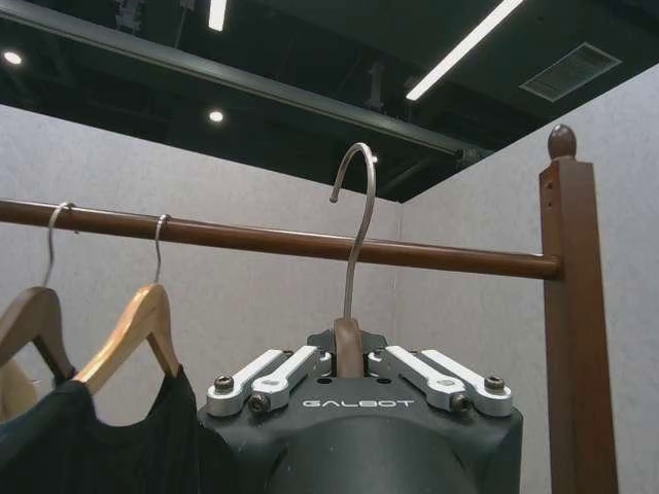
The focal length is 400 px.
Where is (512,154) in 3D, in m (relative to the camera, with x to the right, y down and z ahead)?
(0.732, -0.371, 1.570)

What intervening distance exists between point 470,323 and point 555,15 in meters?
2.298

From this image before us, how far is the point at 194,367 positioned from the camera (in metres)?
1.926

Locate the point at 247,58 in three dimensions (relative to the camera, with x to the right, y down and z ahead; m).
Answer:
(-0.601, -1.484, 3.103)

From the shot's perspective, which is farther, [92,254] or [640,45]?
[640,45]

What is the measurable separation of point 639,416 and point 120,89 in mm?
3710

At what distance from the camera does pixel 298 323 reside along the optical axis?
2161 mm

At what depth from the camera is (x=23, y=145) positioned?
182.5cm

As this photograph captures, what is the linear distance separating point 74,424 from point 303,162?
3.621 m

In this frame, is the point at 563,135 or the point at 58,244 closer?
the point at 563,135

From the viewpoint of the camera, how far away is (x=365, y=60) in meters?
3.162

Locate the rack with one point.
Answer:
(308, 243)

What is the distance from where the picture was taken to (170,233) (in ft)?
1.244

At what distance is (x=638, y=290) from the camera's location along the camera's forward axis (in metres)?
1.088

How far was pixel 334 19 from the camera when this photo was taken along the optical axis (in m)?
3.015

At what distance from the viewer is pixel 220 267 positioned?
2.057m

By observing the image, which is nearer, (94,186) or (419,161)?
(94,186)

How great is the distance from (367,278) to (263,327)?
0.653 meters
